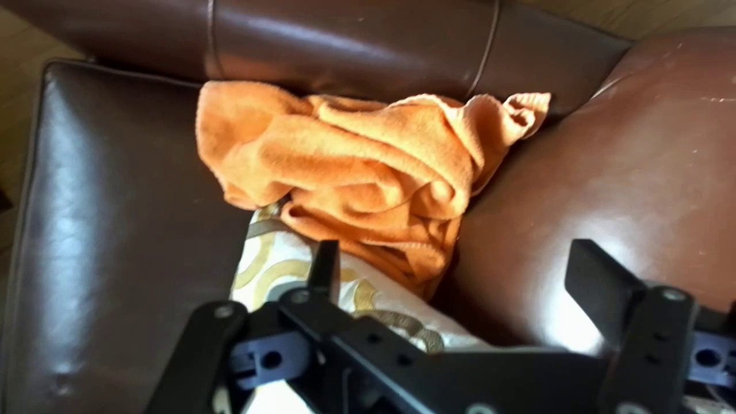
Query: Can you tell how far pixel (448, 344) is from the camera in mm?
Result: 419
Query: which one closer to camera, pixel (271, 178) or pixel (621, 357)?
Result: pixel (621, 357)
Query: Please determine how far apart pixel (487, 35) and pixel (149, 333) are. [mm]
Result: 579
